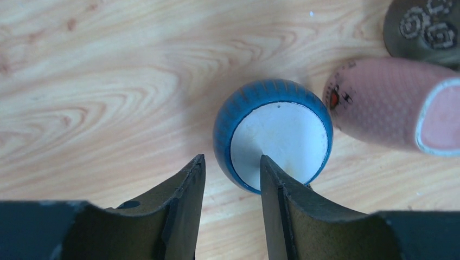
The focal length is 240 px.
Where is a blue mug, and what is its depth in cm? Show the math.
Location: (273, 123)
Endpoints: (213, 146), (331, 123)
Size in pixels = √((331 - 213)² + (146 - 123)²) = 120 px
Actual size ≈ 7.8 cm
Depth = focal length × actual size / size in pixels = 240 × 7.8 / 120 = 15.6 cm
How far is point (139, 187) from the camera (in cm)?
22.0
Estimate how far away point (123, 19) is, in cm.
17.9
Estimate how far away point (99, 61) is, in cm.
18.7
